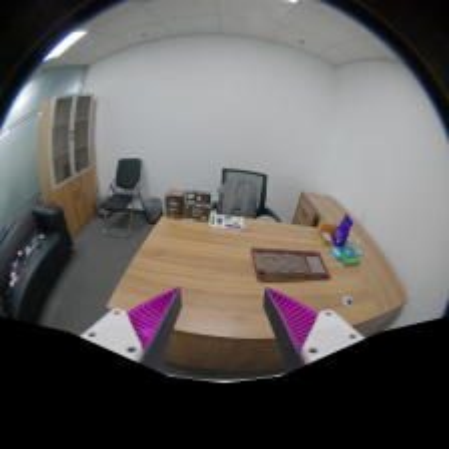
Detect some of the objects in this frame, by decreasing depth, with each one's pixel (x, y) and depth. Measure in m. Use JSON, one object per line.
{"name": "black office chair", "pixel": [129, 169], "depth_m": 1.866}
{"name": "wooden cabinet", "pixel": [307, 215], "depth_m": 1.527}
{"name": "black office chair", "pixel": [257, 179], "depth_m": 1.522}
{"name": "gray backpack", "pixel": [235, 197], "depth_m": 1.407}
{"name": "orange box", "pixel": [325, 227], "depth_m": 0.989}
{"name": "brown cardboard box", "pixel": [193, 211], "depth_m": 0.935}
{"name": "brown cardboard box", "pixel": [203, 197], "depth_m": 0.904}
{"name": "brown cardboard box", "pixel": [175, 199], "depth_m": 0.897}
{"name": "blue packet", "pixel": [339, 237], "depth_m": 0.887}
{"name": "blue packet", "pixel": [335, 253], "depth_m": 0.816}
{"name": "green box", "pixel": [349, 257], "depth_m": 0.786}
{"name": "brown woven tray", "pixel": [273, 265], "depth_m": 0.712}

